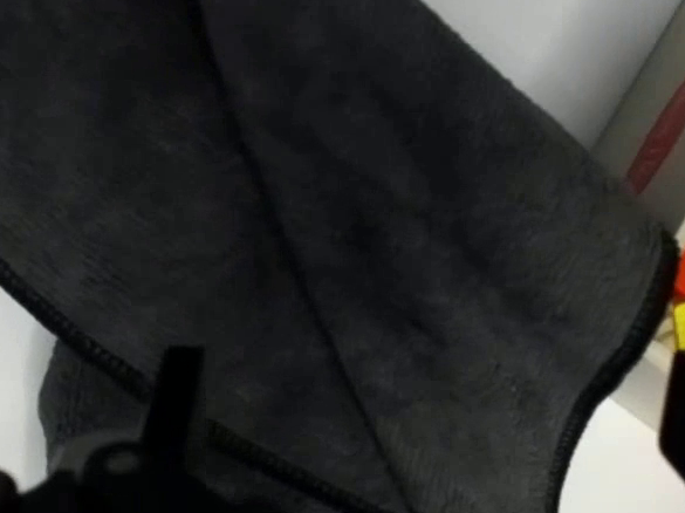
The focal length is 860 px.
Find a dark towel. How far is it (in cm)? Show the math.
Location: (145, 88)
Endpoints: (68, 438), (442, 23)
Span in the image = √((442 - 68)² + (438 - 23)²) = 559 px
Actual span ≈ 14.4 cm
Distance = focal length × actual span / span in the image = 860 × 14.4 / 559 = 22.2 cm
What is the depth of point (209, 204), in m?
0.229
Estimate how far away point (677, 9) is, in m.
0.286
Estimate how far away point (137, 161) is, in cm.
22.9
